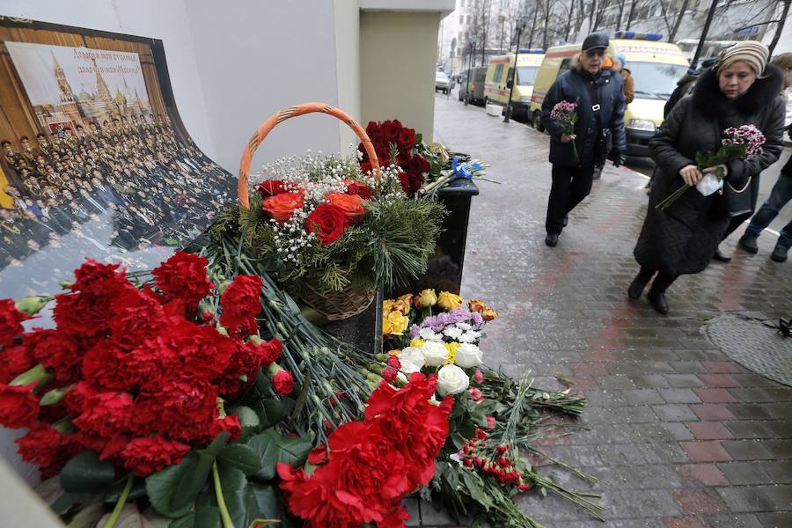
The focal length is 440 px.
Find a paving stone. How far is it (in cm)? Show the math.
Pixel: (745, 473)
Endpoints: (718, 468), (772, 478)
Apparent size = sqrt((772 - 718)^2 + (478 - 468)^2) = 55 px
True size: about 18.7 cm
Depth = focal length * true size / apparent size = 440 * 18.7 / 55 = 149.6 cm
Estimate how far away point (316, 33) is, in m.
1.403
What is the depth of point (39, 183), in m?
0.825
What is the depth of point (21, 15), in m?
0.818
